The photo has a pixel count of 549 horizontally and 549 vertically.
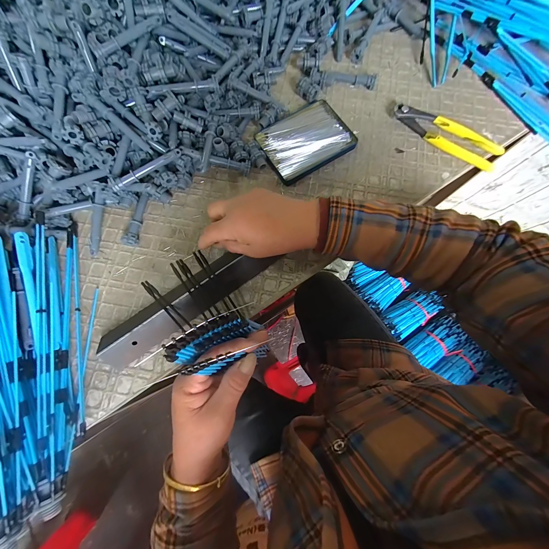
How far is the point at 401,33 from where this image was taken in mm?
418

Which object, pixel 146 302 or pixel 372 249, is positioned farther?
pixel 146 302

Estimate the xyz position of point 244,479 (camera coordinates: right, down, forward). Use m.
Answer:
(-0.053, 0.357, 0.424)

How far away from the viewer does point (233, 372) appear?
21.9 centimetres

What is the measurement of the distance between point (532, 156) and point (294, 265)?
67.0cm

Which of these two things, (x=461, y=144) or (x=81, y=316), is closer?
(x=81, y=316)

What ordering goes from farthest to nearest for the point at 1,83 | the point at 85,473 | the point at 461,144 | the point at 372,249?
the point at 85,473 → the point at 461,144 → the point at 1,83 → the point at 372,249

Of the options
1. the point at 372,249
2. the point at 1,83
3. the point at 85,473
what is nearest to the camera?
the point at 372,249

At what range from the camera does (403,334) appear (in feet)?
3.10

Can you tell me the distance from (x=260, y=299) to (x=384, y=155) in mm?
284

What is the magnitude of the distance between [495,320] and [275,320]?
2.994ft

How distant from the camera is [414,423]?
0.20 m

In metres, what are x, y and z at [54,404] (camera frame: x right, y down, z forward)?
(-0.239, 0.142, 0.265)

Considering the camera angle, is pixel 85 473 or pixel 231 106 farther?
pixel 85 473

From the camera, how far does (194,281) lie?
0.970 feet

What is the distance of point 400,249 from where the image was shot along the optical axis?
243 millimetres

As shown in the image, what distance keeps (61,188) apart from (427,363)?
1.17 m

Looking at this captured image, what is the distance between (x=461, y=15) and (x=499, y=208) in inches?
19.69

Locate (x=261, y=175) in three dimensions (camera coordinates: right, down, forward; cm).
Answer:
(-1.9, -14.7, 36.0)

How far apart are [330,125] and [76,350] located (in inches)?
18.23

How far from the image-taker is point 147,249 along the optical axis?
0.33 m

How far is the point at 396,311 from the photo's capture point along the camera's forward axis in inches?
37.43

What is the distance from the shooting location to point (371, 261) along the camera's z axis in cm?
26.3
